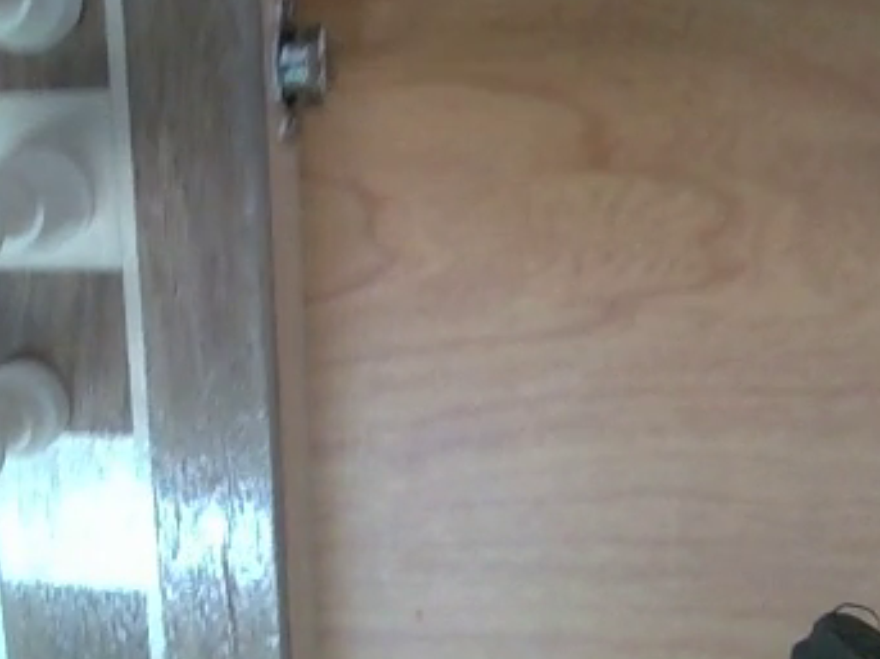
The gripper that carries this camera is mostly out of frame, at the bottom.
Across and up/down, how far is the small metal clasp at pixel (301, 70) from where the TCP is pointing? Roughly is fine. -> Left: 0 cm; up: 3 cm.
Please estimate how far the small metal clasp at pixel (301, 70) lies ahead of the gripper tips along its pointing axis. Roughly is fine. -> 10 cm.
